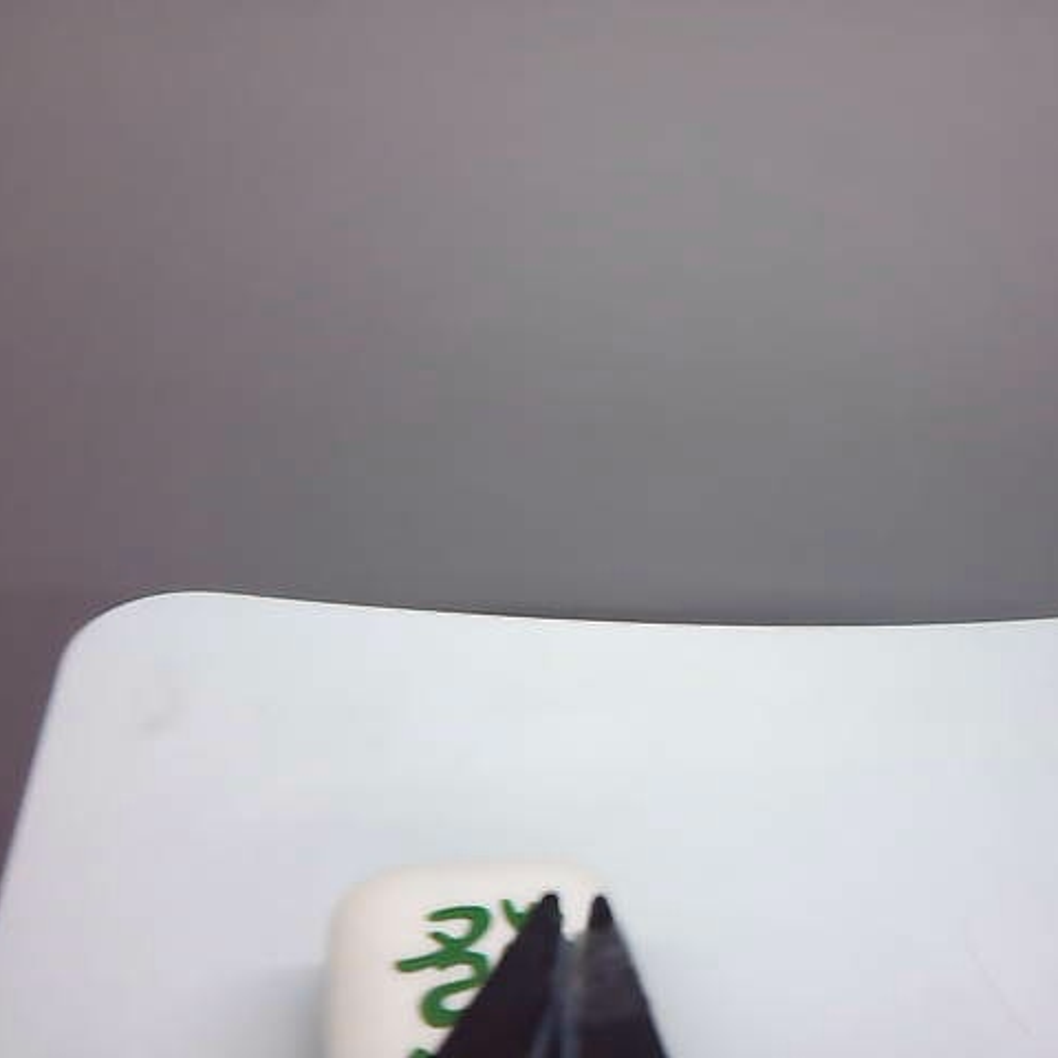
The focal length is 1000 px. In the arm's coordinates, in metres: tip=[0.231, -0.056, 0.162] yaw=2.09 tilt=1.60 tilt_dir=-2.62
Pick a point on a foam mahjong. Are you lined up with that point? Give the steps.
Foam mahjong: pixel (437, 973)
Spot straight below the gripper: below the image
Offset right in the image ≈ -0.026 m
Offset up in the image ≈ 0.116 m
Image right, in the arm's axes = (cos(yaw), sin(yaw)) = (cos(2.09), sin(2.09)) = (-0.496, 0.868)
Image up, in the arm's axes = (-sin(yaw), cos(yaw)) = (-0.868, -0.496)
Move = offset right × image right + offset up × image up = -0.026 × (-0.496, 0.868) + 0.116 × (-0.868, -0.496) = (-0.088, -0.080) m
New position = tip + move = (0.231, -0.056) + (-0.088, -0.080) = (0.143, -0.136) m
Distance to move = √((-0.088)² + (-0.080)²) = 0.119 m
Lined up (within 0.02 m)? 0.119 ≥ 0.02, so no
